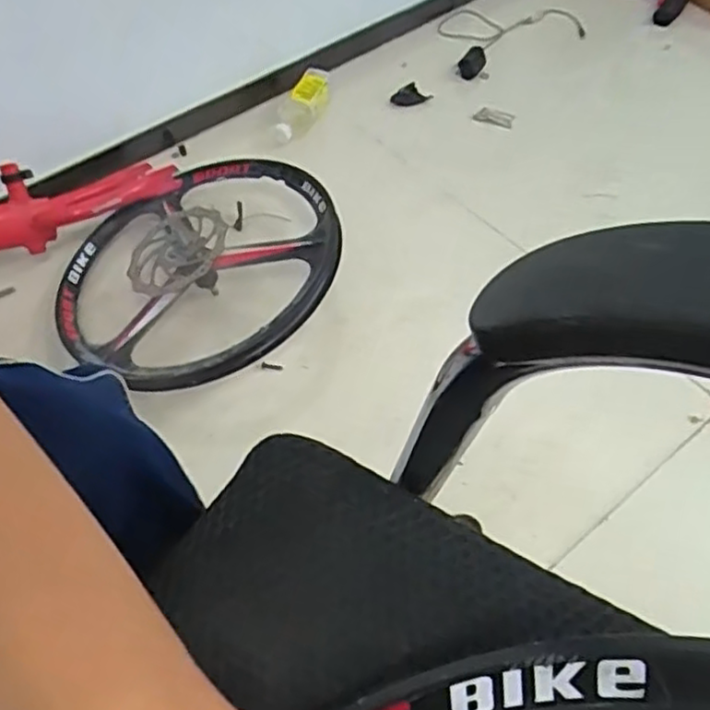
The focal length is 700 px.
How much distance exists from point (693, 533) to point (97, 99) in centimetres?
99.7

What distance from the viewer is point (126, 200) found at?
1.119 metres

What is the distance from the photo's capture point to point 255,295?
110.0 cm

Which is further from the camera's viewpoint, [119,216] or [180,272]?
[119,216]

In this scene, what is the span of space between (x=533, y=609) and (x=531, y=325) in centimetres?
17.2

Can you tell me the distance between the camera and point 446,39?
52.58 inches

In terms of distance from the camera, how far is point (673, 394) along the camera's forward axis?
2.929 feet

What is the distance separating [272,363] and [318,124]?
1.648 ft

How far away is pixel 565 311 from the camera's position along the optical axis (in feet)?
0.683

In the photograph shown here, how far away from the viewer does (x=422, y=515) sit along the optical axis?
0.355m

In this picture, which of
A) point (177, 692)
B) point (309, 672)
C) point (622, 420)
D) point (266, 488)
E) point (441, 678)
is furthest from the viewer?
point (622, 420)

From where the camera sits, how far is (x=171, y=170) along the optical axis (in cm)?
112.2

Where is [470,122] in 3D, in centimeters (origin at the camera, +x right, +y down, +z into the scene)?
(21.5, -43.2, 129.1)

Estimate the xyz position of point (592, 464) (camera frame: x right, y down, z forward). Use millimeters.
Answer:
(296, 136, 866)

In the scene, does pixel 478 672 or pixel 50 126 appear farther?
pixel 50 126

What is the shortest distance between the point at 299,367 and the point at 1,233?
0.471m

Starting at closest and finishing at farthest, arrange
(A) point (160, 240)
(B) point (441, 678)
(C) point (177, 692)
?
(C) point (177, 692) → (B) point (441, 678) → (A) point (160, 240)

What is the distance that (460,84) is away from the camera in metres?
1.295

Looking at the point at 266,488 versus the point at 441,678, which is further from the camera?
the point at 266,488

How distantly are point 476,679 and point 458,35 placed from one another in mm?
1397

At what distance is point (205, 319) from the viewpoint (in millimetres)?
1018

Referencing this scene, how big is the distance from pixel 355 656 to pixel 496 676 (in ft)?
0.226

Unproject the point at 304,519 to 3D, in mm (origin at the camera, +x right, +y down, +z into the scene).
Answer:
(-25, 83, 351)
